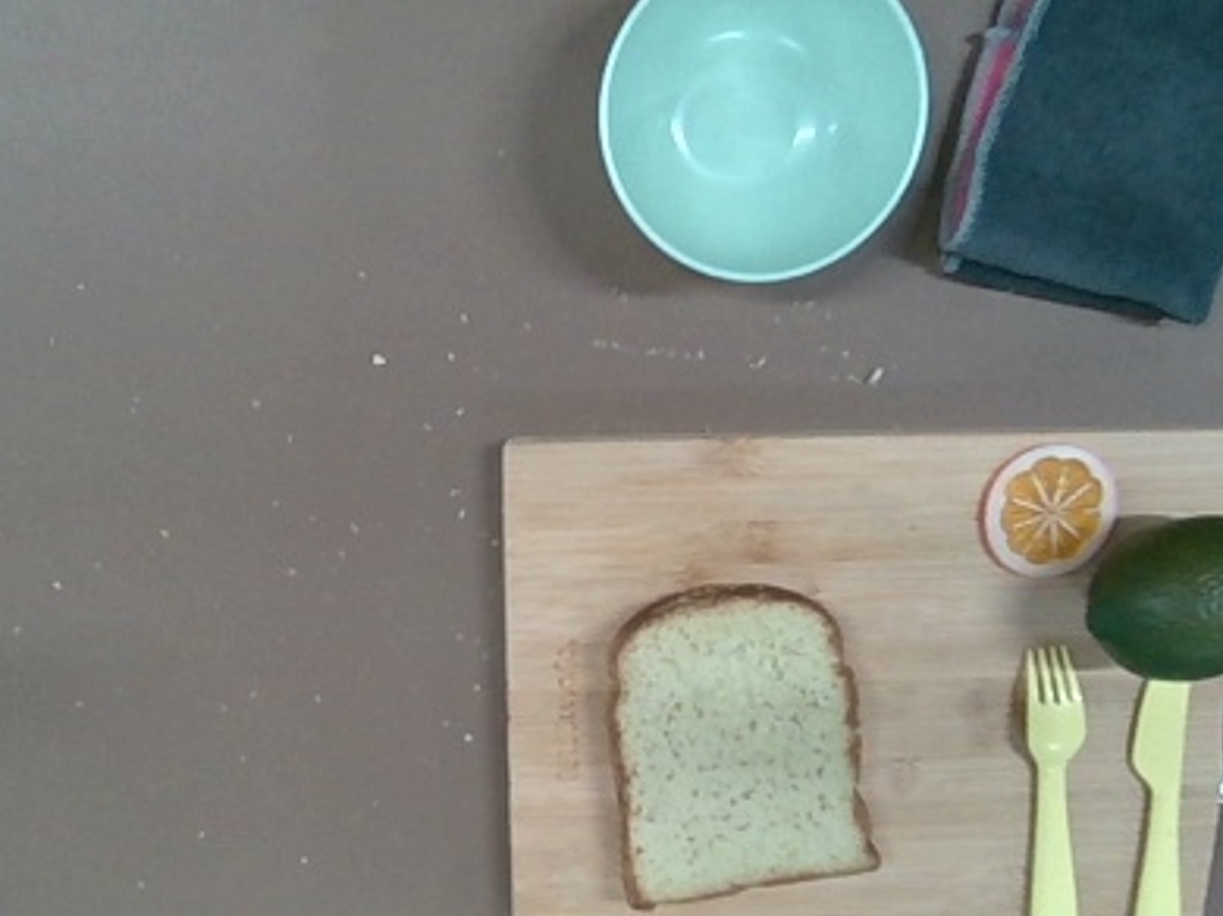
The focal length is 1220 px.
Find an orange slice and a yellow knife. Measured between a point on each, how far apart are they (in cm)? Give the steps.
Orange slice: at (1052, 497), depth ≈ 51.5 cm
Yellow knife: at (1164, 701), depth ≈ 54.0 cm
Offset in the image plane ≈ 11.0 cm
Depth offset = 54.0 − 51.5 = 2.5 cm
Total distance = √(offset in the image plane² + depth offset²) = √(11.0² + 2.5²) = 11.3 cm
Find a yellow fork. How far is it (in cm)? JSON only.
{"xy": [1052, 691], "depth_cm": 53.4}
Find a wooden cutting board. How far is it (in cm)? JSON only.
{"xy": [863, 522], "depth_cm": 52.2}
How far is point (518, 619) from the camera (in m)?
0.531
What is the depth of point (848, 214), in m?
0.462
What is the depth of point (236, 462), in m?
0.526
